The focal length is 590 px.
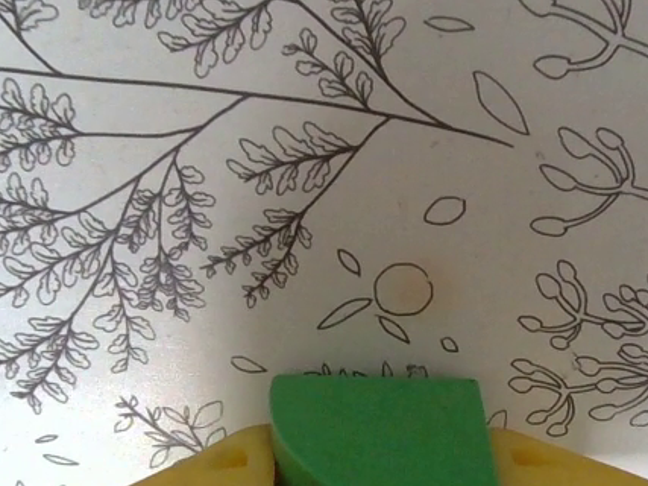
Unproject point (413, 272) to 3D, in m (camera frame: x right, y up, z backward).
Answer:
(0.014, -0.005, -0.090)

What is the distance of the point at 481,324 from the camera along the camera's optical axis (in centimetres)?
9.1

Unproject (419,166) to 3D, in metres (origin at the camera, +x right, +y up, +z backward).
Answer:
(0.014, 0.011, -0.086)

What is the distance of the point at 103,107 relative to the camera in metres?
0.09

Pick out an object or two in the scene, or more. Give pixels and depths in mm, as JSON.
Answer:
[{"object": "green brick", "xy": [384, 473], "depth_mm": 75}]

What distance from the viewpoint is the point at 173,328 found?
0.10m

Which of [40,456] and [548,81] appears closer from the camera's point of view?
[548,81]

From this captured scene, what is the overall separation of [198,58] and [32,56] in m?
0.02

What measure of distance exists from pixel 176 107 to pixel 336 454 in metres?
0.05

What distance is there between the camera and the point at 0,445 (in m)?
0.10

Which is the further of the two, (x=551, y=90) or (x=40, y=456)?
(x=40, y=456)

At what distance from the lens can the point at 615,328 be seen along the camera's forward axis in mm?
90

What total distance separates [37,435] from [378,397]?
5.9 cm

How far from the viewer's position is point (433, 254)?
89mm

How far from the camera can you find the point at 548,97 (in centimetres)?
8.2

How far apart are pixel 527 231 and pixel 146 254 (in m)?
0.06

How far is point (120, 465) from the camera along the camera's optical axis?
0.341ft
